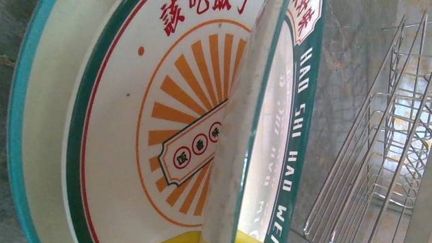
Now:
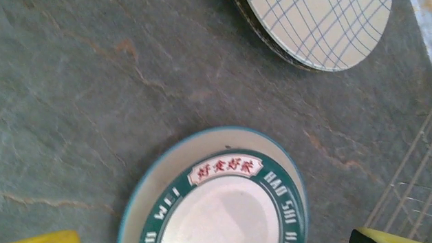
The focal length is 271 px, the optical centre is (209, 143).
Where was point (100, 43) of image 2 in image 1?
out of view
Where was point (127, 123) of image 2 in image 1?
out of view
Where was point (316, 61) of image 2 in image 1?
out of view
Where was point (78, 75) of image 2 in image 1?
out of view
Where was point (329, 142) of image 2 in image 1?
[328, 28]
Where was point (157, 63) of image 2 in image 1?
out of view
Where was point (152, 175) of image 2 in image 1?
out of view
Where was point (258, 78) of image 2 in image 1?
out of view
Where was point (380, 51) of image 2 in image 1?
out of view
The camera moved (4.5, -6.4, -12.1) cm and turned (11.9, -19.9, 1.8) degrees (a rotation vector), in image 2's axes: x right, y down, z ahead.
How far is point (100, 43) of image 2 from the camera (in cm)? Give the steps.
Same point in image 1: out of view, so can't triangulate
Depth ≈ 21.4 cm
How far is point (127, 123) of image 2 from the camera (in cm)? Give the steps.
Same point in image 1: out of view, so can't triangulate
Depth ≈ 22.6 cm
